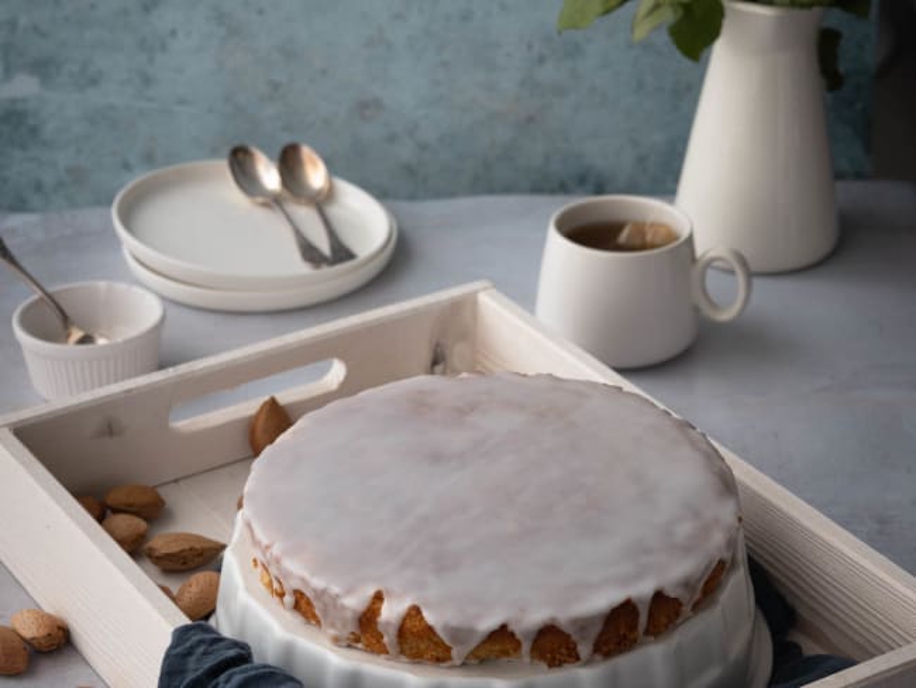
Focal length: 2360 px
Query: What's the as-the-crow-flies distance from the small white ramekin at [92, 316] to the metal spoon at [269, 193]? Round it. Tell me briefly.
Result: Best guess: 0.2 m.
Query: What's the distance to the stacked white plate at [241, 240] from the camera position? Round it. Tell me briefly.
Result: It's 1.5 m away.
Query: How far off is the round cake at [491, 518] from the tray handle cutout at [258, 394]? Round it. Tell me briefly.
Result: The distance is about 0.3 m.
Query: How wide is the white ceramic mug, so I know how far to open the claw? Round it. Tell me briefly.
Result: It measures about 0.1 m.
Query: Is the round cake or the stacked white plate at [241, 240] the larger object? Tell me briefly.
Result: Larger one: the round cake.
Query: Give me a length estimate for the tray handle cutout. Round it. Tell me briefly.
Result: Probably 0.1 m.
